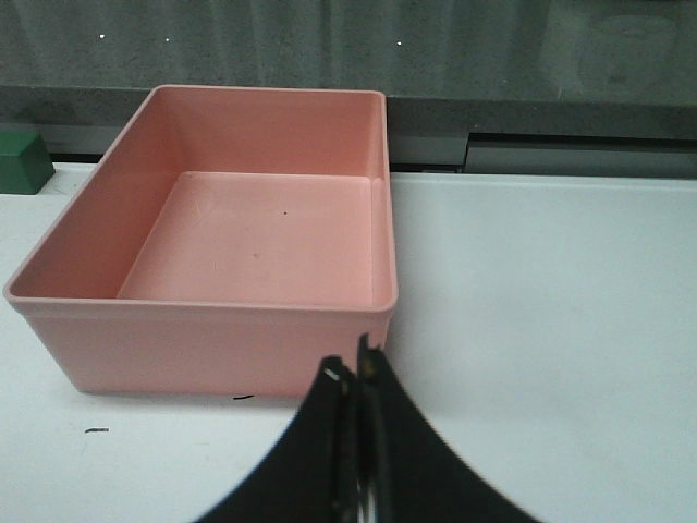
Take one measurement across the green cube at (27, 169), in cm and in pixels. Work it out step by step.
Actual size ~ 6.7 cm
Endpoints: (27, 131), (27, 193)
Apparent size = 193 - 131 = 62 px
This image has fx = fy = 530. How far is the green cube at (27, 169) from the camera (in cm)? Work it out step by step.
Depth = focal length * actual size / apparent size = 530 * 6.7 / 62 = 57.3 cm
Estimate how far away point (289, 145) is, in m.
0.588
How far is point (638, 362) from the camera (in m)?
0.418
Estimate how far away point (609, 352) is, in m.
0.425
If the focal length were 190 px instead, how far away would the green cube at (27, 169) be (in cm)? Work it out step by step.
Depth = focal length * actual size / apparent size = 190 * 6.7 / 62 = 20.5 cm
